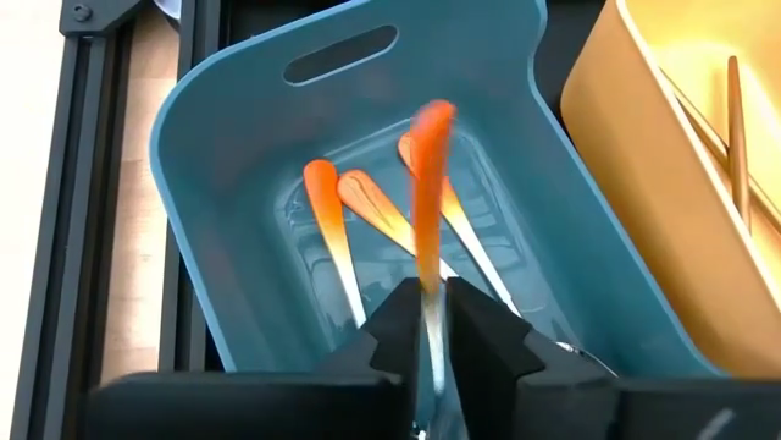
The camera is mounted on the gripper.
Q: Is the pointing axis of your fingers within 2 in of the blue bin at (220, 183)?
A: No.
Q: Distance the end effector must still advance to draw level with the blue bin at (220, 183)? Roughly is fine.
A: Roughly 5 cm.
